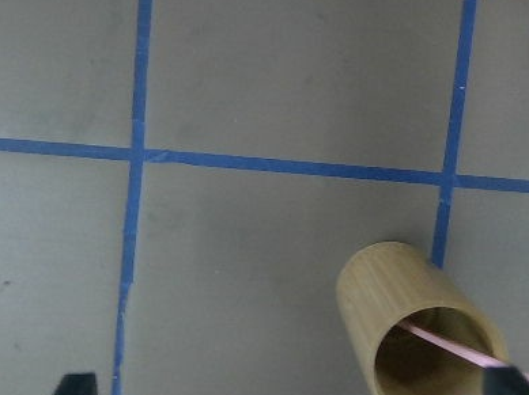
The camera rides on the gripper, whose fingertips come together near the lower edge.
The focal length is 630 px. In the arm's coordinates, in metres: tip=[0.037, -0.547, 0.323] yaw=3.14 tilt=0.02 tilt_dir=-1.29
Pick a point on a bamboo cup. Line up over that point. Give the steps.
Bamboo cup: pixel (429, 388)
Spot straight below the gripper: (259, 201)
Offset right in the image ≈ 0.106 m
Offset up in the image ≈ -0.112 m
Image right, in the arm's axes = (cos(yaw), sin(yaw)) = (cos(3.14), sin(3.14)) = (-1.000, 0.002)
Image up, in the arm's axes = (-sin(yaw), cos(yaw)) = (-0.002, -1.000)
Move = offset right × image right + offset up × image up = 0.106 × (-1.000, 0.002) + (-0.112) × (-0.002, -1.000) = (-0.106, 0.112) m
Goal = tip + move = (0.037, -0.547) + (-0.106, 0.112) = (-0.069, -0.435) m
Distance to move = √((-0.106)² + 0.112²) = 0.154 m
Lined up already (within 0.02 m)? 0.154 ≥ 0.02, so no
